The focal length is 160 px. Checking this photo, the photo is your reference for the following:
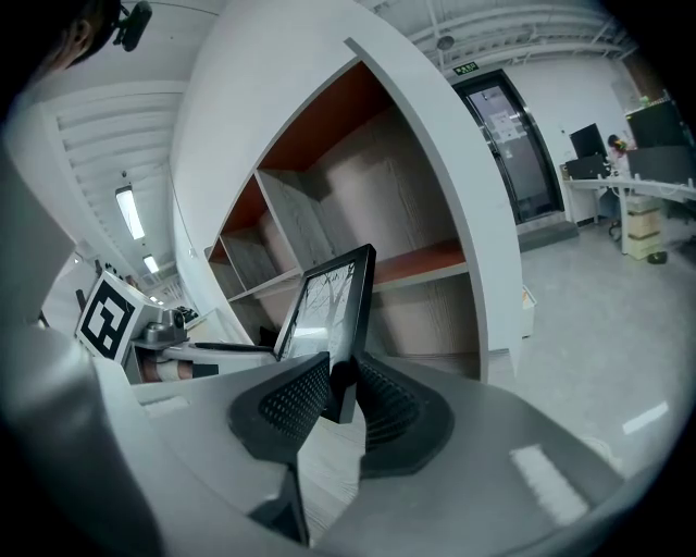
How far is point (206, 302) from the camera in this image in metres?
1.899

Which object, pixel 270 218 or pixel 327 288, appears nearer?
pixel 327 288

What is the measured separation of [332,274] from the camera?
0.159 metres

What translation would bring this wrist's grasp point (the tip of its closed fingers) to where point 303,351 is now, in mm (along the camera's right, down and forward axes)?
(-31, 16, 27)

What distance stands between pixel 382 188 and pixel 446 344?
1.232 feet

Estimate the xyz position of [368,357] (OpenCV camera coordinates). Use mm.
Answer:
(13, 54, 98)

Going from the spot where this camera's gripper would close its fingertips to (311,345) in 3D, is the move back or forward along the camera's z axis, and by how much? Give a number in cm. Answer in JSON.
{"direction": "forward", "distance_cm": 2.6}

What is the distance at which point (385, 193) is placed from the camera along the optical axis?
0.286 m

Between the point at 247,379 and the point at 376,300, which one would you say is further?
the point at 376,300

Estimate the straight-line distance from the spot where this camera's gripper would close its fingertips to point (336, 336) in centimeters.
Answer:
1.7

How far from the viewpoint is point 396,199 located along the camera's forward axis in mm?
282

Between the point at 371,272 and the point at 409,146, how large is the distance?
248 millimetres

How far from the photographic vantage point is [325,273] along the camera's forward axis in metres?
0.167

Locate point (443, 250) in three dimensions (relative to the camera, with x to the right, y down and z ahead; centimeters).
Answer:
(14.4, -3.4, 22.5)

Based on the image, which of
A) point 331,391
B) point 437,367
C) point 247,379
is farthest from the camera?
point 437,367

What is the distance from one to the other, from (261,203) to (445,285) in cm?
49.5

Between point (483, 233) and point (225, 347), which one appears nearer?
point (225, 347)

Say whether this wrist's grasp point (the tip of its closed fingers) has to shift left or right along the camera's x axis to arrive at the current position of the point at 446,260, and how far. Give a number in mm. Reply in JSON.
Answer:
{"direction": "right", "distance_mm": 131}

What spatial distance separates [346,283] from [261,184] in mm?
255

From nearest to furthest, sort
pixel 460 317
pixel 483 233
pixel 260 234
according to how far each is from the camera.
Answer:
pixel 483 233
pixel 460 317
pixel 260 234

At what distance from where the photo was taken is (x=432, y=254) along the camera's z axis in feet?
0.779

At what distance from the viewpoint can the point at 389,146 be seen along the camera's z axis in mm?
244

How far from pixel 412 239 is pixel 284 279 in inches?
10.67

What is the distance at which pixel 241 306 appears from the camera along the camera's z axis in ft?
2.283

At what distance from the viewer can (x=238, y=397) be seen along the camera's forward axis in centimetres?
5.0

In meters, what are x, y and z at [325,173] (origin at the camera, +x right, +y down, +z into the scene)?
(-0.047, -0.219, 0.325)

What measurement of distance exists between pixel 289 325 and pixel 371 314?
0.292 meters
